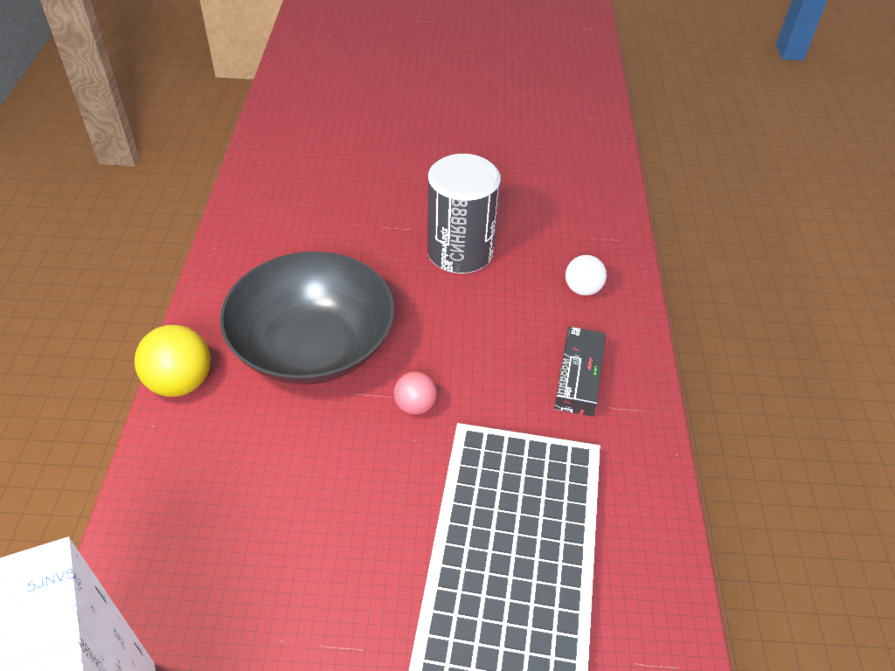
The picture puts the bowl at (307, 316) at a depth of 83.7 centimeters.
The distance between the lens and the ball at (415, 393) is 73.7 centimeters.
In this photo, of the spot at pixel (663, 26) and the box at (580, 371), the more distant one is the spot at pixel (663, 26).
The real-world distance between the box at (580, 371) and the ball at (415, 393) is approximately 16.2 centimeters.
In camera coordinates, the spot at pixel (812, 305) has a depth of 174.3 centimeters.
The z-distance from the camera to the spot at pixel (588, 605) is 63.4 centimeters.
